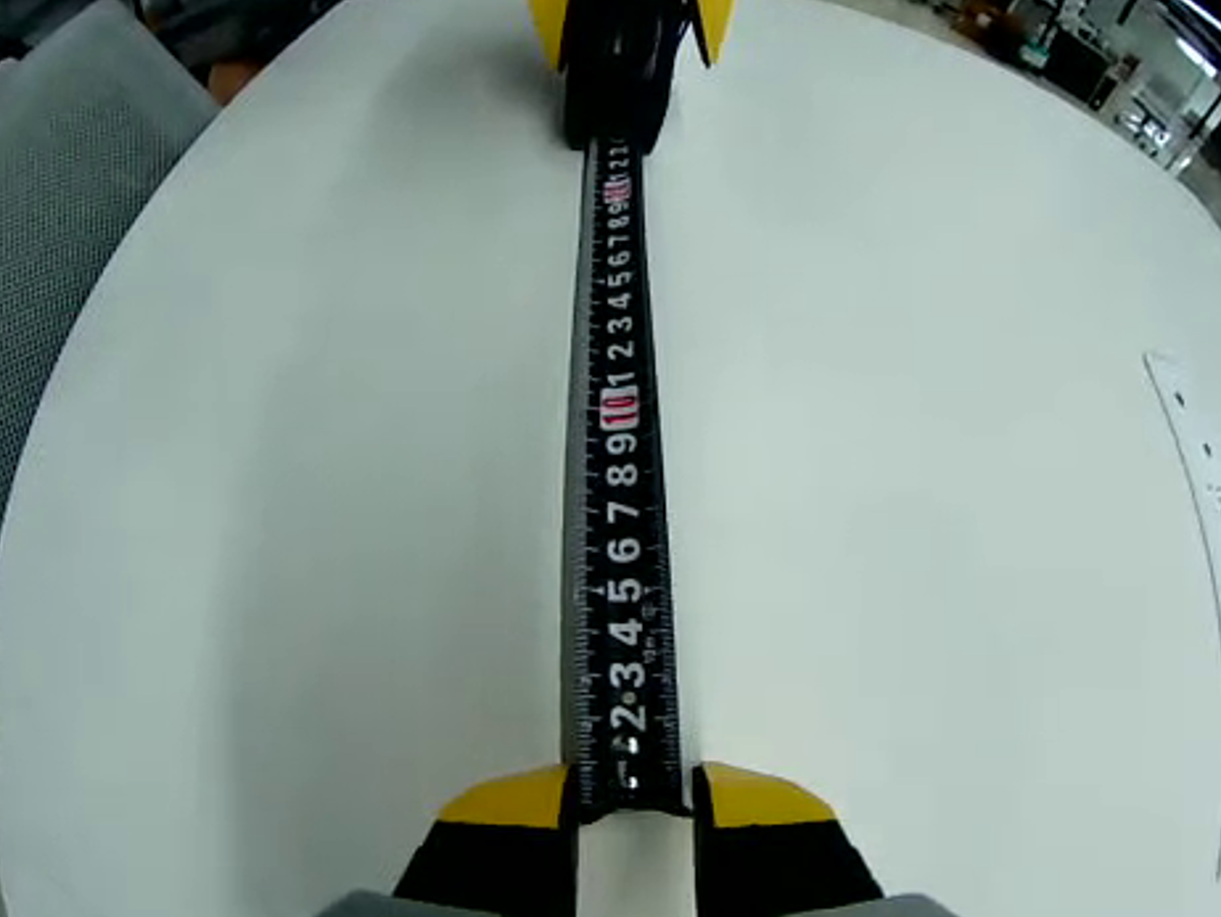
Operator: Measure the width of the tape measure from the image. [m] Just the number.
Robot: 0.025
